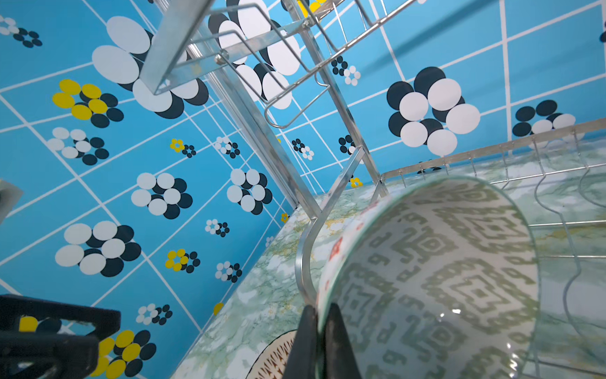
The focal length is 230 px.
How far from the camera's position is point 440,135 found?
0.454 metres

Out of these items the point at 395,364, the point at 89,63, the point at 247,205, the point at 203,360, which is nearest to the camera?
the point at 395,364

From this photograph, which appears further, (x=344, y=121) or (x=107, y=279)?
(x=107, y=279)

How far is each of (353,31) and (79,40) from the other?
55.5 centimetres

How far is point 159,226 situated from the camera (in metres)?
0.540

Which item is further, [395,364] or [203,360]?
[203,360]

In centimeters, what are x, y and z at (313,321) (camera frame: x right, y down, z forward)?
(0.4, 4.4, 8.3)

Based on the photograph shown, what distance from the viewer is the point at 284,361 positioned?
287 mm

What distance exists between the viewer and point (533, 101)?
0.363 meters

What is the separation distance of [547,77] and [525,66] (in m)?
0.036

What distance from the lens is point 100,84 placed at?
1.642 ft

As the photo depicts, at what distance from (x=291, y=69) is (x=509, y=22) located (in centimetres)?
39.7

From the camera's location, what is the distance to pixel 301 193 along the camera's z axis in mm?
254

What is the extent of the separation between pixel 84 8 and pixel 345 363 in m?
0.751

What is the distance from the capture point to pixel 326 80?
319mm

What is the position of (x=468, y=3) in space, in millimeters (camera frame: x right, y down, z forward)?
(252, -264, 336)

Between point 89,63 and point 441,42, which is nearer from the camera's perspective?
point 441,42

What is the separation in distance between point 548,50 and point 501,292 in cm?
40.2

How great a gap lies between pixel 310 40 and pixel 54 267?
56.0 cm

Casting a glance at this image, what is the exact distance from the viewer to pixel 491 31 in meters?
0.340

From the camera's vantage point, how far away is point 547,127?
371 mm

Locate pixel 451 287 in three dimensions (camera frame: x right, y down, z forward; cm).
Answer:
(9.3, 5.7, 14.1)

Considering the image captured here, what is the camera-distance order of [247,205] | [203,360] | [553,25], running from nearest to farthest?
[553,25] < [203,360] < [247,205]
